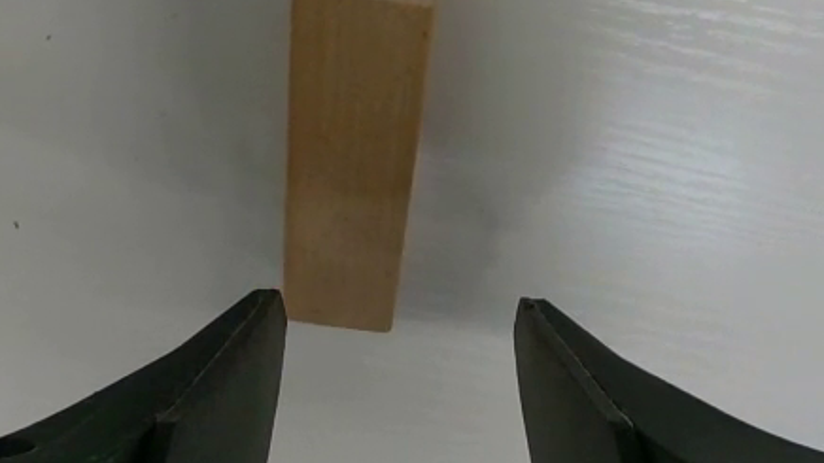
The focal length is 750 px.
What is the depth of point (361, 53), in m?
0.128
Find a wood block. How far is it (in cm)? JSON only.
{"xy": [361, 23], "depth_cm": 12.6}
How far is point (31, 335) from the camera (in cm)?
19.2
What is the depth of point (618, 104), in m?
0.145
